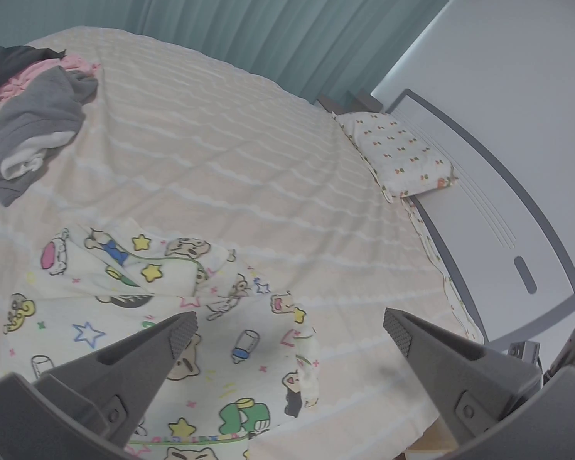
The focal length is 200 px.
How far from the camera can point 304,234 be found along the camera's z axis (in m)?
0.367

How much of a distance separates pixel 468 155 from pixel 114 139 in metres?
1.258

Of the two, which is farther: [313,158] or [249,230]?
[313,158]

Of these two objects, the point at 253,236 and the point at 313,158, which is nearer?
the point at 253,236

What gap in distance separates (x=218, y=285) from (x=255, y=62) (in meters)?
1.458

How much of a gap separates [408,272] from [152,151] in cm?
65.2

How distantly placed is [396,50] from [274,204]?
1.694 meters

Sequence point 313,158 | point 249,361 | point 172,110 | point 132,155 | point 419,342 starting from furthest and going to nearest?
1. point 313,158
2. point 172,110
3. point 132,155
4. point 249,361
5. point 419,342

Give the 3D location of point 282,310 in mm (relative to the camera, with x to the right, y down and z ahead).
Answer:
(-6, 93, 223)

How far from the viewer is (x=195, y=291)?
194 mm

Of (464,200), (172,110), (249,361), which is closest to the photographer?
(249,361)

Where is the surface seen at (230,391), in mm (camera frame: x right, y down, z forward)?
(-53, 151, 154)

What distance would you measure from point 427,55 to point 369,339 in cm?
171.5

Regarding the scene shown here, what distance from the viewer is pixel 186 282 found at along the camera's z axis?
0.185 metres

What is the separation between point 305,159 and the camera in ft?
1.810

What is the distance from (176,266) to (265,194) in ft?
0.754

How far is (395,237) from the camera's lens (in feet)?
1.827

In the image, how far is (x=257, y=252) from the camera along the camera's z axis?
29.5 cm

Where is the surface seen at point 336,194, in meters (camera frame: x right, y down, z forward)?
(0.130, -0.094, 0.519)

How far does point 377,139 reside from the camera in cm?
89.7

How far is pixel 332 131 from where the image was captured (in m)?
0.884

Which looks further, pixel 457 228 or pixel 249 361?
pixel 457 228

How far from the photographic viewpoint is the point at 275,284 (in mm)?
280
